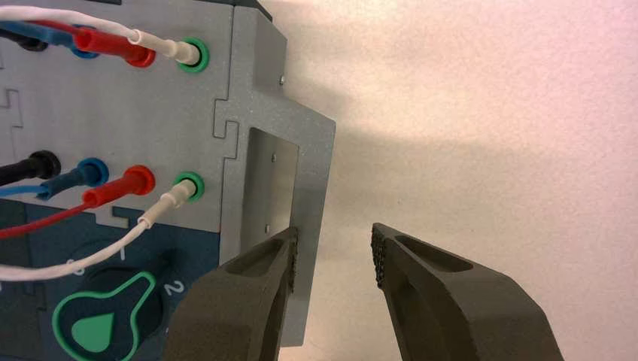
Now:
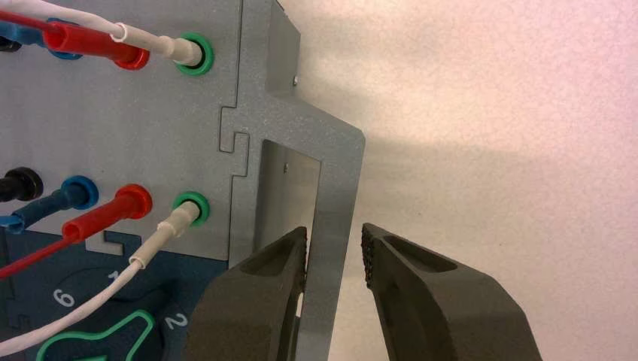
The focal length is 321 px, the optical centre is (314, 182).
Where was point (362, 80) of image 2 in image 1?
[346, 81]
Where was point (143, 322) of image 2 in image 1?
[146, 282]
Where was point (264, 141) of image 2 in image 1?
[251, 129]
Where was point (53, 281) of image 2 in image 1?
[68, 251]
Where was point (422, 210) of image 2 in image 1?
[401, 199]
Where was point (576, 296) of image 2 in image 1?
[543, 280]
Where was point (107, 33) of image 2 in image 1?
[125, 37]
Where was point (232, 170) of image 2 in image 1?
[223, 153]
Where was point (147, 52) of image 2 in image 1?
[154, 52]
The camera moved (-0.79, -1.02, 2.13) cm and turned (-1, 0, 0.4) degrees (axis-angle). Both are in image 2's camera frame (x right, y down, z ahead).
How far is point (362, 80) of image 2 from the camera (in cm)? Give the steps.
Match in image 1: (346, 81)
Lens distortion: small
Corrected for the turn = (346, 81) rotated by (1, 0, -0.4) degrees = (345, 75)
Shift in x = 345 - 362 = -17 px
Pixels from centre = 345 - 314 = 31 px
Depth = (focal length * move right - pixels from centre * move ahead) / shift = (321 * (-0.79) - 31 * 2.13) / (-17) = (-253.59 - 66.03) / (-17) = -319.62 / (-17) = 18.8 cm
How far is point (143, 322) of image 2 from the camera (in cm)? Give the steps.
Match in image 1: (146, 282)
Lens distortion: small
Corrected for the turn = (146, 282) rotated by (1, 0, -0.4) degrees = (148, 277)
Shift in y = 277 - 322 = -45 px
Pixels from centre = 277 - 182 = 95 px
Depth = (focal length * move down - pixels from centre * move ahead) / shift = (321 * (-1.02) - 95 * 2.13) / (-45) = (-327.42 - 202.35) / (-45) = -529.77 / (-45) = 11.8 cm
